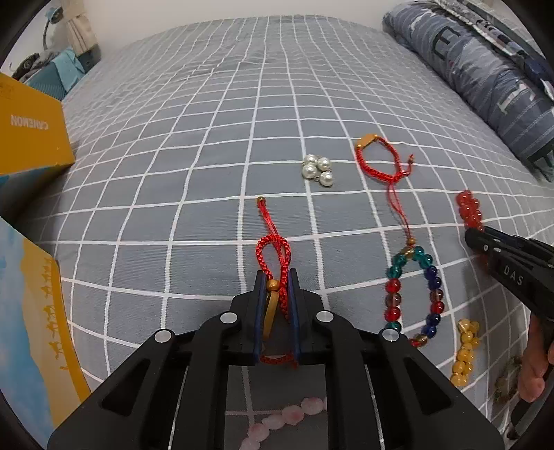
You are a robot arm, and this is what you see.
Operator: What depth would a depth sensor at the camera report for the spot at pixel (x=128, y=115)?
Robot: About 25.5 cm.
Operator: The spot at pixel (x=251, y=249) is how far from the camera?
Robot: I'd estimate 13.5 cm.
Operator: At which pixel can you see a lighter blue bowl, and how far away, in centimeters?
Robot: There isn't a lighter blue bowl in this view.
